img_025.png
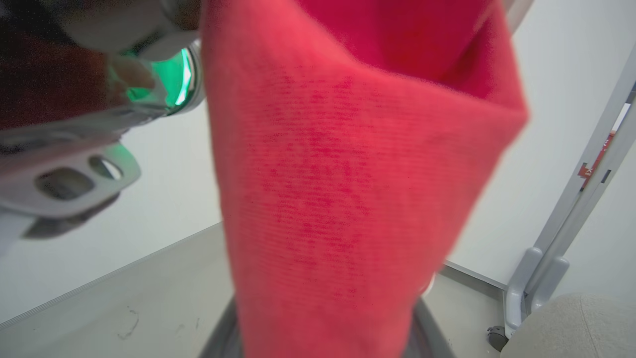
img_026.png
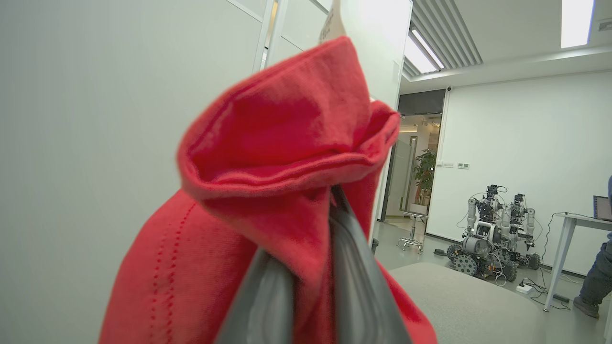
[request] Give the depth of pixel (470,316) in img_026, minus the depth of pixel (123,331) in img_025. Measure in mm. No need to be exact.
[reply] 111
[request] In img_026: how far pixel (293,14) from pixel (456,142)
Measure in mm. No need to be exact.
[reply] 3831
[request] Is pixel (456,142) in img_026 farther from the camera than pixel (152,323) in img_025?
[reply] Yep
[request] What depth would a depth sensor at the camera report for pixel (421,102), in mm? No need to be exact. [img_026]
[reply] 4421
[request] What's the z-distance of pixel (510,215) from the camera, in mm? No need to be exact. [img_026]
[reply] 2581
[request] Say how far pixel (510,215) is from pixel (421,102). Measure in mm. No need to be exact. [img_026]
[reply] 2549
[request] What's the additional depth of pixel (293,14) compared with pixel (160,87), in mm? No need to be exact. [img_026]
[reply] 294
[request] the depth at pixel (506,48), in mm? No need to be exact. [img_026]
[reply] 2907
